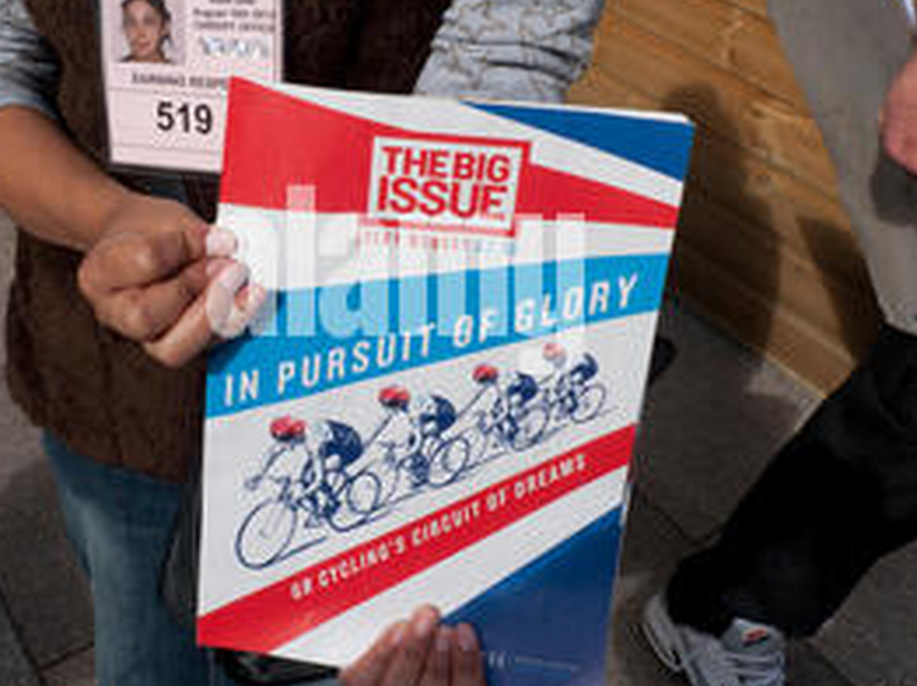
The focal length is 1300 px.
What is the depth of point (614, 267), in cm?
61.4
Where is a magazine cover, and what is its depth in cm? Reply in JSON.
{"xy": [432, 376], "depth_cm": 63.9}
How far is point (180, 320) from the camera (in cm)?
60.9
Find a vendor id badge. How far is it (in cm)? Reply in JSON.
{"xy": [187, 12], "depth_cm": 71.8}
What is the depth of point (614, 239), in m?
0.61
